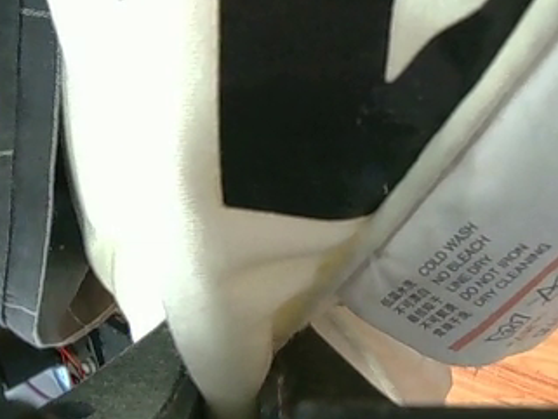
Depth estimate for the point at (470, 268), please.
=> It's roughly 9.4 centimetres from the lens.
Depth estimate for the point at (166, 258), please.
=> It's roughly 8.2 centimetres from the lens.
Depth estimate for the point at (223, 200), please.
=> It's roughly 8.0 centimetres from the lens.
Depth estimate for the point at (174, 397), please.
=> It's roughly 8.0 centimetres from the lens.
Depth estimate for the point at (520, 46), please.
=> It's roughly 7.0 centimetres from the lens.
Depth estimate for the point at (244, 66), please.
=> It's roughly 7.2 centimetres from the lens.
